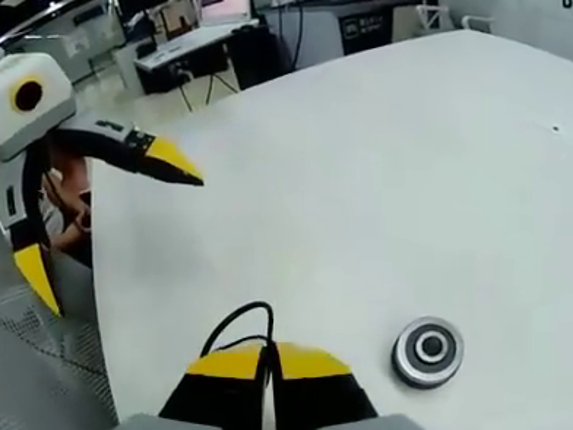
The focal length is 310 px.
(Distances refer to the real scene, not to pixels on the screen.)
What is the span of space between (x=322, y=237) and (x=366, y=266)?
47 mm

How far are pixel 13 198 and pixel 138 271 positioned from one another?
0.443 ft

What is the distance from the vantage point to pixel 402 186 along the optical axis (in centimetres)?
28.3

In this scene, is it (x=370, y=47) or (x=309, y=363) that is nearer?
(x=309, y=363)

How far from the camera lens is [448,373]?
0.453 ft

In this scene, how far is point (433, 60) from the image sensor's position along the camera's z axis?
555 mm

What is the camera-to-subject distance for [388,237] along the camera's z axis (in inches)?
9.52

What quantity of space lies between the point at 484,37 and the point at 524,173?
2.620 ft

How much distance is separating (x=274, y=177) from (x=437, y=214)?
0.171 m

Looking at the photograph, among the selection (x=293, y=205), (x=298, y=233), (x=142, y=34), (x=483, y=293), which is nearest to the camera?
(x=483, y=293)

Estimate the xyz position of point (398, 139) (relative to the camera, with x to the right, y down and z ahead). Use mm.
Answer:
(134, -88, 344)

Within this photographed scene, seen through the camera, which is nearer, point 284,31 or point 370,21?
point 370,21

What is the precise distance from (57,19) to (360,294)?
573.5 cm

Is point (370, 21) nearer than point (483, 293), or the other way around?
point (483, 293)

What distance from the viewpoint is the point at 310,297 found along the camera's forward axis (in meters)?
0.214

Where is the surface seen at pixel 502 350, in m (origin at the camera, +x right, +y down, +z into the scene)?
(0.141, 0.089, 0.150)

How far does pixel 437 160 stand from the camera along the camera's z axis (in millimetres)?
304

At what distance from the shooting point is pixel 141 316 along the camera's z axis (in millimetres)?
221

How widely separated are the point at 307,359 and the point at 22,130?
0.742 feet

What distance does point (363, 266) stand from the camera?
0.741ft

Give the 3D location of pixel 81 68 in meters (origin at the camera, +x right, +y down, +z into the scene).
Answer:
(-3.373, -2.427, 3.873)

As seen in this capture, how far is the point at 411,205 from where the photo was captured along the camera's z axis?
263 millimetres

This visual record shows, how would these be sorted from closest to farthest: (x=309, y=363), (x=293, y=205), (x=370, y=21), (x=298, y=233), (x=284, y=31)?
(x=309, y=363) < (x=298, y=233) < (x=293, y=205) < (x=370, y=21) < (x=284, y=31)
